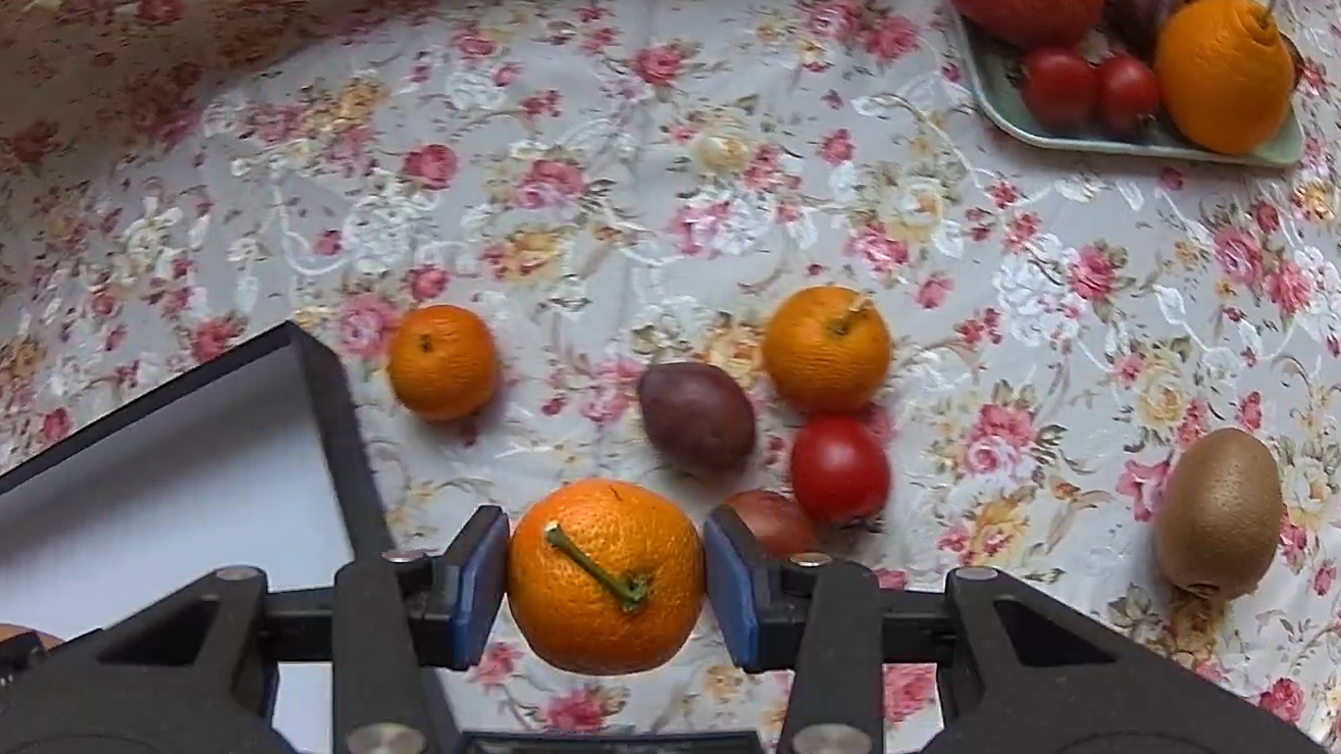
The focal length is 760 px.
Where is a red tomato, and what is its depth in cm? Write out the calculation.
Pixel: (838, 464)
Edge pixels: (840, 416), (840, 523)
Size in pixels = 523 - 416 = 107 px
Physical size: about 3.4 cm
Depth = focal length * physical size / size in pixels = 760 * 3.4 / 107 = 24.1 cm
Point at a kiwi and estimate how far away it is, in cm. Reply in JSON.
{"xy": [1218, 524], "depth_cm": 18.2}
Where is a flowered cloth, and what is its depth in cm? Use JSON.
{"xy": [198, 8], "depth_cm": 33.2}
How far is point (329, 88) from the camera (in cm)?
35.0
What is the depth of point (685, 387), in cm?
24.0
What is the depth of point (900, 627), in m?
0.086
